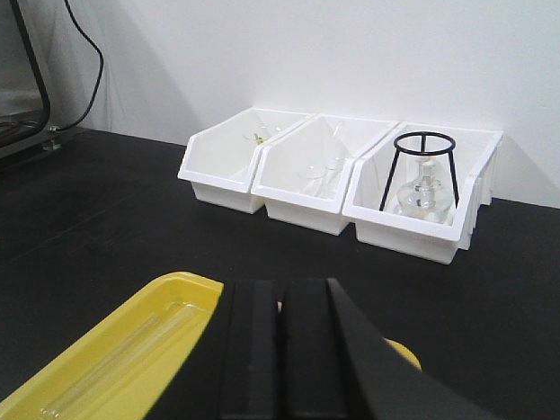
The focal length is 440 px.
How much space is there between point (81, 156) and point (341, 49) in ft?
2.275

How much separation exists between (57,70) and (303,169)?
33.35 inches

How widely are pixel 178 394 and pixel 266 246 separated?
588 mm

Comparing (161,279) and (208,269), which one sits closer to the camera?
(161,279)

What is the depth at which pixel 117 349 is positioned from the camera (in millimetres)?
502

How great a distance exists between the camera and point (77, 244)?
720 millimetres

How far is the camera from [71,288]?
0.619 metres

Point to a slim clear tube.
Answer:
(112, 369)

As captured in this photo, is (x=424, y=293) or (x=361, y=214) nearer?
(x=424, y=293)

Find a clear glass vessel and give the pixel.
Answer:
(424, 195)

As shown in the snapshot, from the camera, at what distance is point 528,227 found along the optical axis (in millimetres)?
646

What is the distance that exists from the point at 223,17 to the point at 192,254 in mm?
482

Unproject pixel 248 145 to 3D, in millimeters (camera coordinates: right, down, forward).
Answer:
(-64, -132, 896)

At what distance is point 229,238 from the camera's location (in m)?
0.690

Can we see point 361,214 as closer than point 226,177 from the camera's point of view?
Yes

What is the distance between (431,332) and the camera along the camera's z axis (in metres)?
0.490

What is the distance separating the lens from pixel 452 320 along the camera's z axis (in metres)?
0.503

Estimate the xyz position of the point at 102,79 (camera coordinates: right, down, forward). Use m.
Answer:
(-0.457, -0.337, 1.138)

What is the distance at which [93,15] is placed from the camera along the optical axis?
1046 mm
